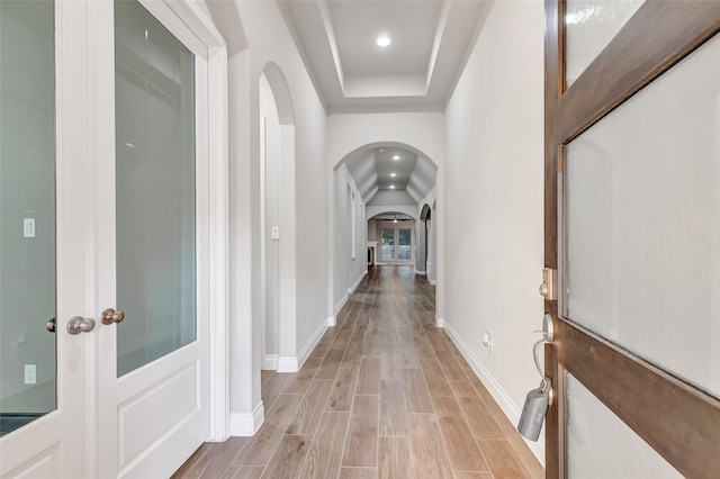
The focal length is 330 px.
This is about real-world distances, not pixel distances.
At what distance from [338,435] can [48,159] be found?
1.85 meters

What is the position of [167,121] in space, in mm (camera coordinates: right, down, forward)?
(-917, -559, 1566)

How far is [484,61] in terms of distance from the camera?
261cm

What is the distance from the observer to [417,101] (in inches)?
167

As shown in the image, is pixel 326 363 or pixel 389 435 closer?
pixel 389 435

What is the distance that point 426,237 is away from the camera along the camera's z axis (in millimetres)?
12070

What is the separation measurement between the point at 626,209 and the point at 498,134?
179 centimetres

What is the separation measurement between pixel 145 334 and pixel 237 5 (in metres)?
1.72

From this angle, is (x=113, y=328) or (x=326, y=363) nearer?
(x=113, y=328)

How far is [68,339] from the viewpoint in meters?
1.06

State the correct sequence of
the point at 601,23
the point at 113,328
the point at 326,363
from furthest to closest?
1. the point at 326,363
2. the point at 113,328
3. the point at 601,23

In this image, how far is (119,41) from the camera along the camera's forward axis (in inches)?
50.2

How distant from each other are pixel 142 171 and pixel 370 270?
41.6 feet

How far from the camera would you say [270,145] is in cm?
302

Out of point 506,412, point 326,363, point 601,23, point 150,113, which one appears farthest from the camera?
point 326,363

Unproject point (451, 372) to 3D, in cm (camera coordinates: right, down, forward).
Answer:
(79, 116, 286)

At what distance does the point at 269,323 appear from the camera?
295cm

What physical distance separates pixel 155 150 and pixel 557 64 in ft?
5.20

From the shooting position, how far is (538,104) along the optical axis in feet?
5.57

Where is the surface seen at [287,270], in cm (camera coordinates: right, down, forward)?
(-63, 27, 288)

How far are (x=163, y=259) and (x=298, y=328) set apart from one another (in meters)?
1.67

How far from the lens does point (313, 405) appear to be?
229 cm

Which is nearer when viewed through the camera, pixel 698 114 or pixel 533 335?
pixel 698 114
